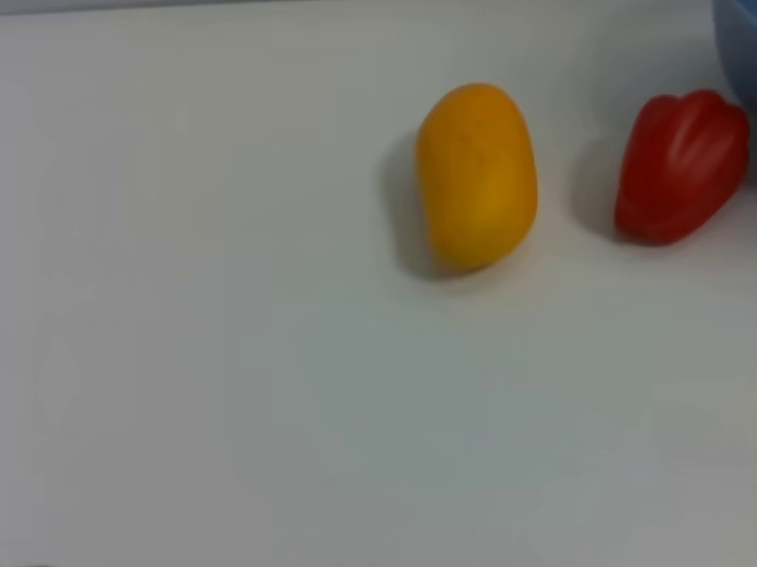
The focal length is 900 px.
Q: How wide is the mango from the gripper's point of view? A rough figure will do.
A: 2 in.
